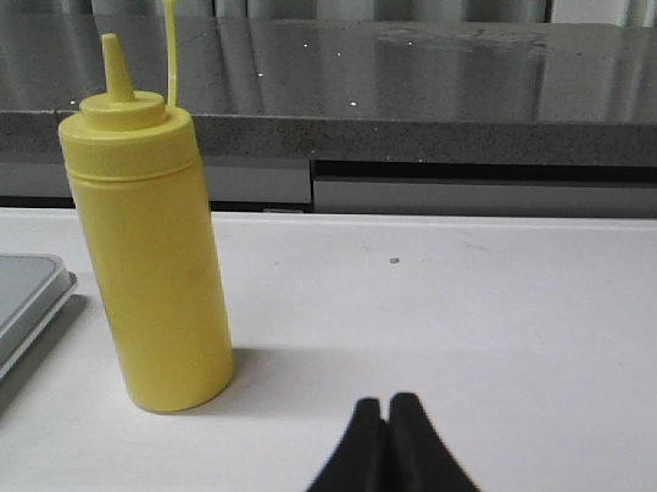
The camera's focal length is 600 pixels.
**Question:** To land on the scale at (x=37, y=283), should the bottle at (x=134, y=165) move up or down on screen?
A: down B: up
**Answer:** A

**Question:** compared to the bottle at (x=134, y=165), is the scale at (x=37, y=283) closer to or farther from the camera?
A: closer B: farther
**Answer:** B

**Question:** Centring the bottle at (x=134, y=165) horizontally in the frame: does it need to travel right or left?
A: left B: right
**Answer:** B

